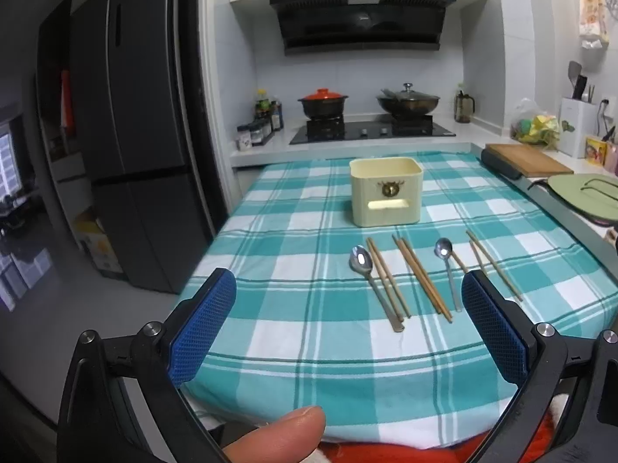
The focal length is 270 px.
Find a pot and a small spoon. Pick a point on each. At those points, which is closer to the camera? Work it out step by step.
Pot: pixel (321, 105), depth ≈ 120.8 cm
Small spoon: pixel (360, 259), depth ≈ 48.0 cm
Depths: 48.0 < 120.8
Answer: small spoon
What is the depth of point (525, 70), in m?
0.976
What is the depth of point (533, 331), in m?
0.063
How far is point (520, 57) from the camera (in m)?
0.952
